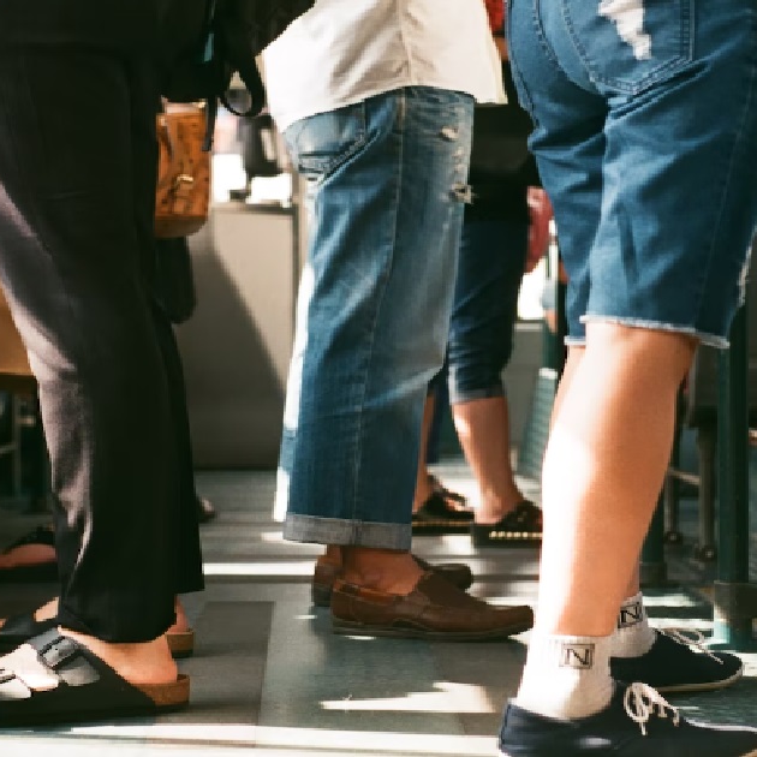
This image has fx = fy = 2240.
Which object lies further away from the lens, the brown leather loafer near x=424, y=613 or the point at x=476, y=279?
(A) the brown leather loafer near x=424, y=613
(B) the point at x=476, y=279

(B) the point at x=476, y=279

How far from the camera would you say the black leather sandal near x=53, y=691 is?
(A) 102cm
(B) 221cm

(B) 221cm

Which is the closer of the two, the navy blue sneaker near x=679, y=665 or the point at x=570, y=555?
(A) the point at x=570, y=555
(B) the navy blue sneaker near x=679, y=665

(A) the point at x=570, y=555

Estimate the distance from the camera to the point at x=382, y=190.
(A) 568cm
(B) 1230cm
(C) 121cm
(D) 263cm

(D) 263cm

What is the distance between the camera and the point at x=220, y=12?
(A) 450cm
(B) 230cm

(B) 230cm

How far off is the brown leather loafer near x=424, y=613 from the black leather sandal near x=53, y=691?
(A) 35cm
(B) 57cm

(B) 57cm

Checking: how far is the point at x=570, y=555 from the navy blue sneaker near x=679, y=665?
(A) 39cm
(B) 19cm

(A) 39cm

